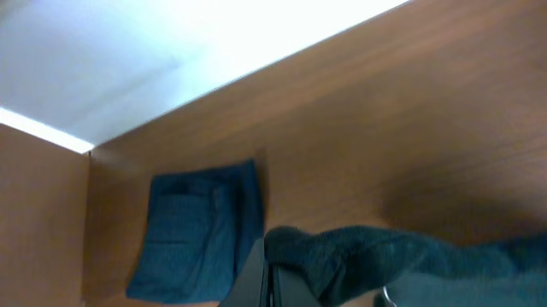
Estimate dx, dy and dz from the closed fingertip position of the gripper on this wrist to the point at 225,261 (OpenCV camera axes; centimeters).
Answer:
(-8.5, 15.3, 38.6)

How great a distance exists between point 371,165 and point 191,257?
0.38 metres

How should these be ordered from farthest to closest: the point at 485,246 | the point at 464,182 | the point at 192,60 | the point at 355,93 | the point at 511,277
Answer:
1. the point at 192,60
2. the point at 355,93
3. the point at 464,182
4. the point at 485,246
5. the point at 511,277

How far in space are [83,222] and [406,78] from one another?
835 mm

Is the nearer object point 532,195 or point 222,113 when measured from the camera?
point 532,195

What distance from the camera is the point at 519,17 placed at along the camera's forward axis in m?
0.51

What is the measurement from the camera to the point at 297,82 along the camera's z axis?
632 millimetres

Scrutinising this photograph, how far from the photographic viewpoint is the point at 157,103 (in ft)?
2.34

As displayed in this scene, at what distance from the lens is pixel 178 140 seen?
0.70m

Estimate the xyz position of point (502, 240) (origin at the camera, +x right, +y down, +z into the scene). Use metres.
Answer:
(0.336, 0.128, 0.403)

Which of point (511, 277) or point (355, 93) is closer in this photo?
point (511, 277)

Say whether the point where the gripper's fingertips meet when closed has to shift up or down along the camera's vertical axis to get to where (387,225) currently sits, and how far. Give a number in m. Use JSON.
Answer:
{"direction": "down", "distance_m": 0.087}

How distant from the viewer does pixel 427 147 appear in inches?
19.15

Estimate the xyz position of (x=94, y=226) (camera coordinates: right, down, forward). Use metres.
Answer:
(-0.457, 0.184, 0.697)

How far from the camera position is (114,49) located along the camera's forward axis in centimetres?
54.8

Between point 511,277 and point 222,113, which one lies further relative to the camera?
point 222,113

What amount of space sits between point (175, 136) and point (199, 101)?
109 mm

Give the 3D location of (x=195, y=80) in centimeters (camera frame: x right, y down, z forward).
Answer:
(-19.4, -18.0, 67.6)

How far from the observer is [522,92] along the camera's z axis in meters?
0.46

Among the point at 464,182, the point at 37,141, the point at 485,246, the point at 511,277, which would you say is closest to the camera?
the point at 511,277

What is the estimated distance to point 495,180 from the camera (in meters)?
0.43

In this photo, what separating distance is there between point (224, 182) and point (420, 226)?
1.202ft

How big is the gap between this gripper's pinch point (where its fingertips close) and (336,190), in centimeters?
43.8

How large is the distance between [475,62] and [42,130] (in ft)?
3.17

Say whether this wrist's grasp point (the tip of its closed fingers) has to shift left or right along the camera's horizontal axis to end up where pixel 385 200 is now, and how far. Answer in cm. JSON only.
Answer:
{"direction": "right", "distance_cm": 19.4}

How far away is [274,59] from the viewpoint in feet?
2.22

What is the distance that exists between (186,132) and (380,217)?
48.9cm
